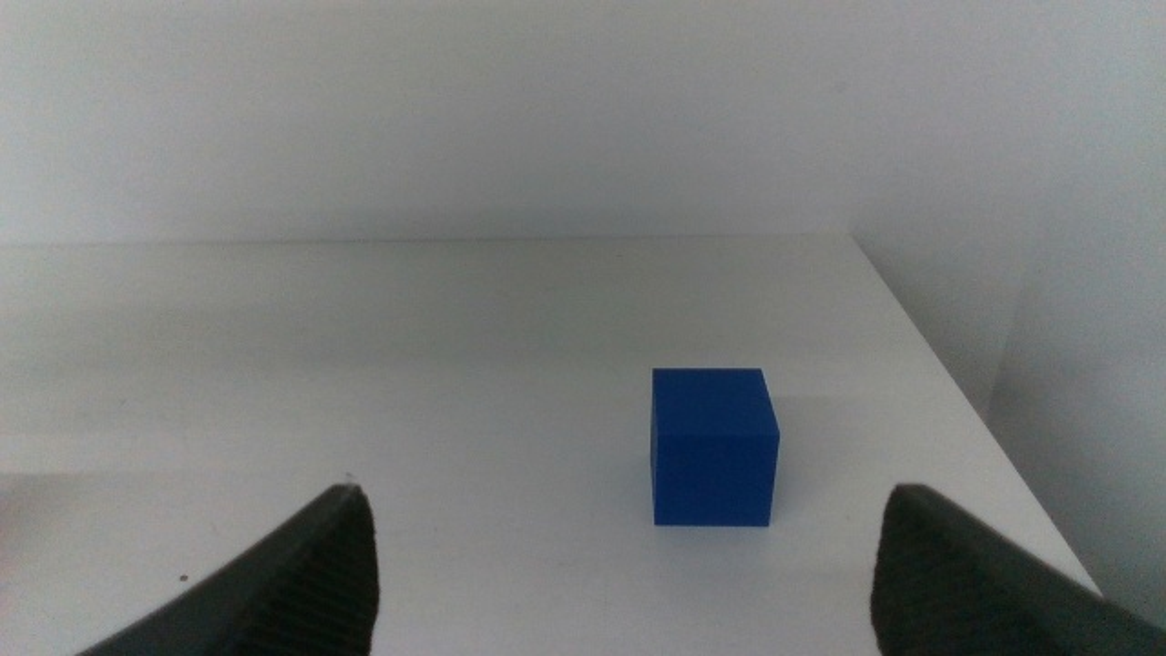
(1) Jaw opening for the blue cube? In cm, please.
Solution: approx. 5.0 centimetres
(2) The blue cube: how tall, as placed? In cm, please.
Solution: approx. 6.4 centimetres
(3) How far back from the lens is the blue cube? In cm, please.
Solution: approx. 32.9 centimetres
